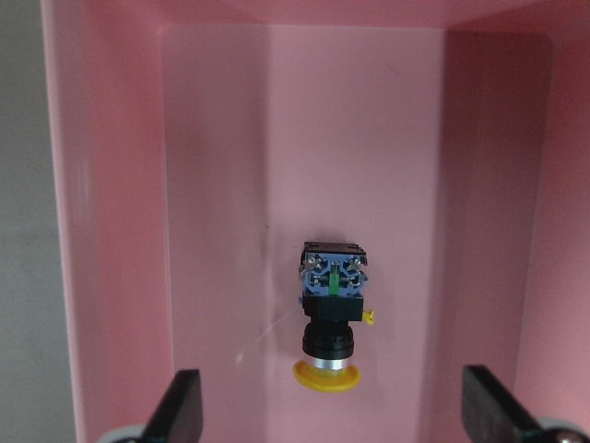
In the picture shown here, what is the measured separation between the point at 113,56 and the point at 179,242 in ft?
0.354

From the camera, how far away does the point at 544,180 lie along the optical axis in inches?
9.76

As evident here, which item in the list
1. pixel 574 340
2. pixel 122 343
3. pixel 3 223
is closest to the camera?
pixel 122 343

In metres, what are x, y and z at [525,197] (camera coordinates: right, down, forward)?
(0.135, -0.015, 0.252)

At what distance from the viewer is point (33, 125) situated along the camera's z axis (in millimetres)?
240

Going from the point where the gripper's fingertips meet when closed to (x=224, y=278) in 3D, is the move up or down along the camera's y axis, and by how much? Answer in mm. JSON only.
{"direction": "up", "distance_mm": 25}

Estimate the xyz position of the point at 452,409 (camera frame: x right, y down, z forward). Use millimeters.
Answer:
(100, 120, 274)

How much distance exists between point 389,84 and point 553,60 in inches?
3.66

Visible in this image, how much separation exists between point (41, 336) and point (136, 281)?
101mm

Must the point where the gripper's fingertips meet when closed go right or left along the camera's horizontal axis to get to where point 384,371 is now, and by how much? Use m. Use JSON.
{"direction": "right", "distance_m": 0.043}

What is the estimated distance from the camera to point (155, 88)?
0.232 m

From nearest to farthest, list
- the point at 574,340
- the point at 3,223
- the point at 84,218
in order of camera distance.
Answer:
the point at 84,218, the point at 574,340, the point at 3,223

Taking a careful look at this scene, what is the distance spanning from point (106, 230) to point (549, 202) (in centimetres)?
23.4

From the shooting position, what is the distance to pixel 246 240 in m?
0.252

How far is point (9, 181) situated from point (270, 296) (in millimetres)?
165

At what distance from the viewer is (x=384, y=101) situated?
0.240 meters

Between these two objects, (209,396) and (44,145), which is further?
(209,396)

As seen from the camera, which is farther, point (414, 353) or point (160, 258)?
point (414, 353)

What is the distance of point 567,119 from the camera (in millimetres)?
231

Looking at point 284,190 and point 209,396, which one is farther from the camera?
point 209,396

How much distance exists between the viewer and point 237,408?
271 millimetres

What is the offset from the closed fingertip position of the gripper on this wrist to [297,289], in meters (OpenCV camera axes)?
(-0.011, -0.018, 0.097)

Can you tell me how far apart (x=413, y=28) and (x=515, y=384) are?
227mm

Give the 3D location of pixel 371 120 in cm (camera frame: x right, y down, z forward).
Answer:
(4.3, -5.8, 24.2)

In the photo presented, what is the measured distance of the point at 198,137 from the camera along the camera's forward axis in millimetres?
241

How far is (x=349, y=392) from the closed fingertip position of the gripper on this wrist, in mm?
123

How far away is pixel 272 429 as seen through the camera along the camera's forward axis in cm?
27.4
